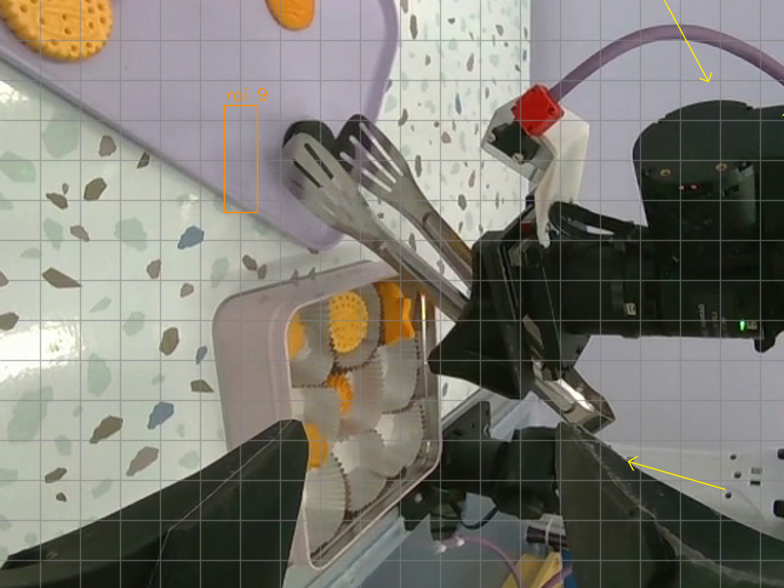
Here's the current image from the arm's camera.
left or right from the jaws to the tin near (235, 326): left
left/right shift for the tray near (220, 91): 13 cm left
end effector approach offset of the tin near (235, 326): 16 cm
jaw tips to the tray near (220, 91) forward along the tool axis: 26 cm
